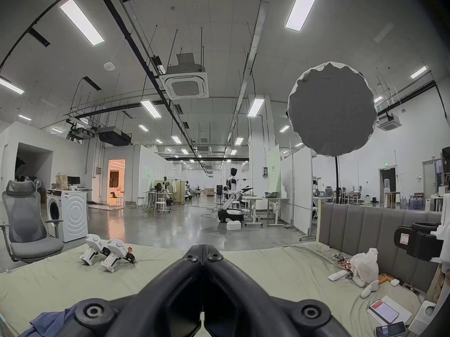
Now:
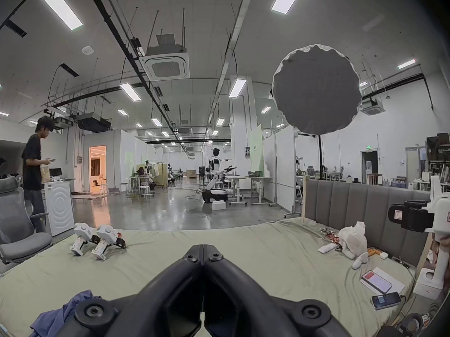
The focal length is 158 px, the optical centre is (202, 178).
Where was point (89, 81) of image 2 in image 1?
[111, 95]
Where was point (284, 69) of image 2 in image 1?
[299, 89]
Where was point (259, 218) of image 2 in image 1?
[273, 241]
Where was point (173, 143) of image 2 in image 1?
[192, 160]
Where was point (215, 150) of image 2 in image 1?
[232, 169]
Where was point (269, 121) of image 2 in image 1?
[288, 140]
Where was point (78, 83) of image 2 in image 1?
[101, 96]
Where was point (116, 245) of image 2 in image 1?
[126, 259]
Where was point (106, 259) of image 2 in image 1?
[114, 271]
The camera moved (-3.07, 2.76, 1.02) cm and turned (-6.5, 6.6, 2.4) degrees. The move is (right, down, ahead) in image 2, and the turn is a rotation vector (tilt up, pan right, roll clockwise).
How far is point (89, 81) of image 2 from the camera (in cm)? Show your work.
Match in image 1: (111, 95)
Lens distortion: too large to triangulate
Depth ~ 476.1 cm
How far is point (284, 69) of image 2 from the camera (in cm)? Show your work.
Match in image 1: (299, 89)
Lens distortion: too large to triangulate
Depth ~ 96.5 cm
